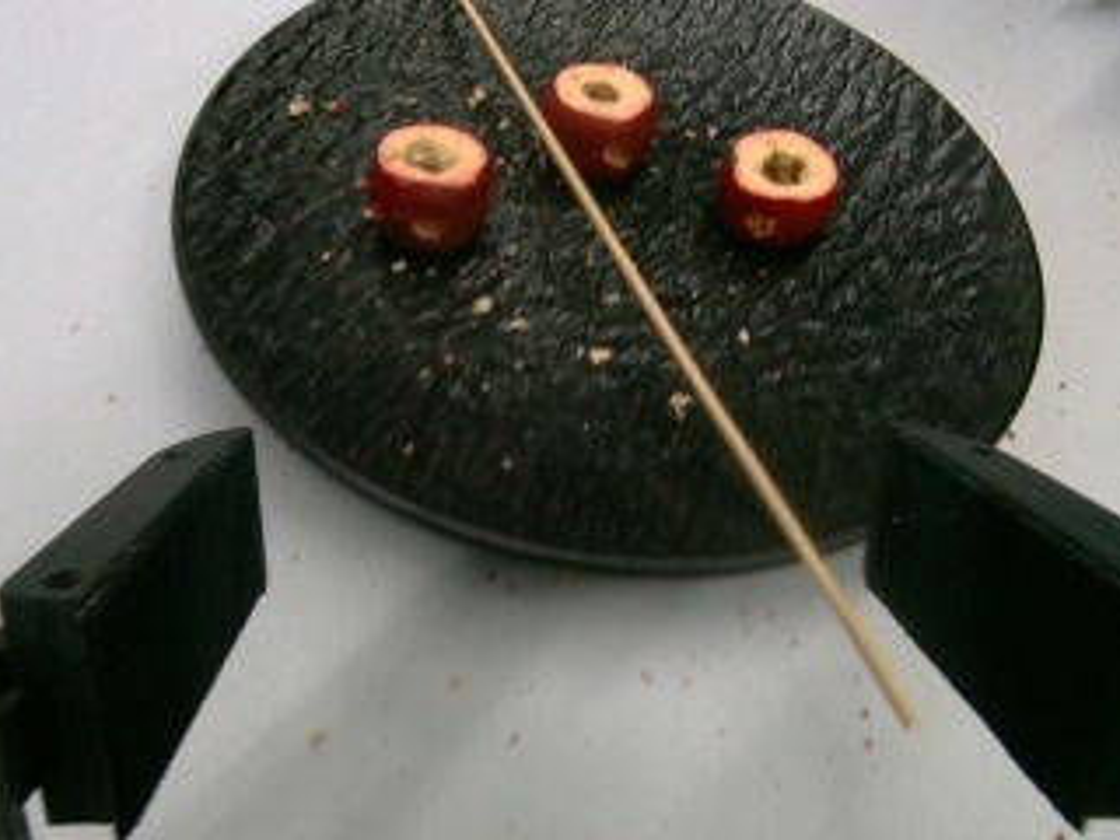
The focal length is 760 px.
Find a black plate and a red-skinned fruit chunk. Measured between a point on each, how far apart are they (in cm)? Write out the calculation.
Black plate: pixel (446, 400), depth ≈ 16.0 cm
Red-skinned fruit chunk: pixel (428, 187), depth ≈ 17.0 cm
Gap in the image plane ≈ 4.8 cm
Depth gap = 17.0 - 16.0 = 1.0 cm
Distance = √(gap in the image plane² + depth gap²) = √(4.8² + 1.0²) = 4.9 cm
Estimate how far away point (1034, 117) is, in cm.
24.9
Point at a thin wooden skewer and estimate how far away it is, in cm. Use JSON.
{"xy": [782, 516], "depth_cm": 14.0}
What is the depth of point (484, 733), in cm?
13.9
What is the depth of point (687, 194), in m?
0.205
